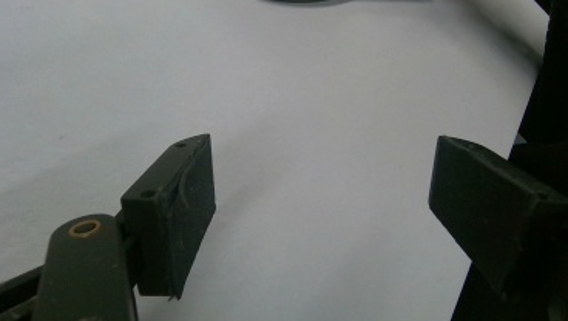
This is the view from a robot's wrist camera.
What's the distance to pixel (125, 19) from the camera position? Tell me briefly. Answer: Looking through the camera, pixel (125, 19) is about 166 millimetres away.
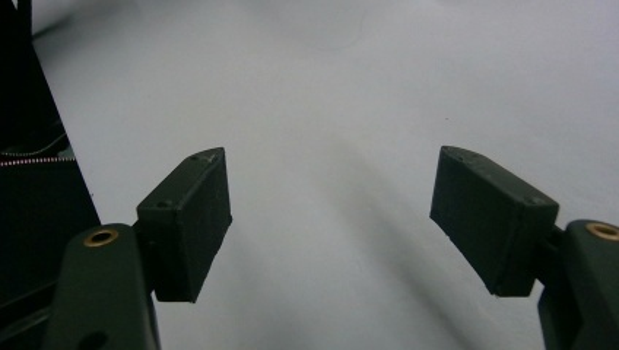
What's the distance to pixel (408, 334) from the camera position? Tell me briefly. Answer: Looking through the camera, pixel (408, 334) is about 123 millimetres away.
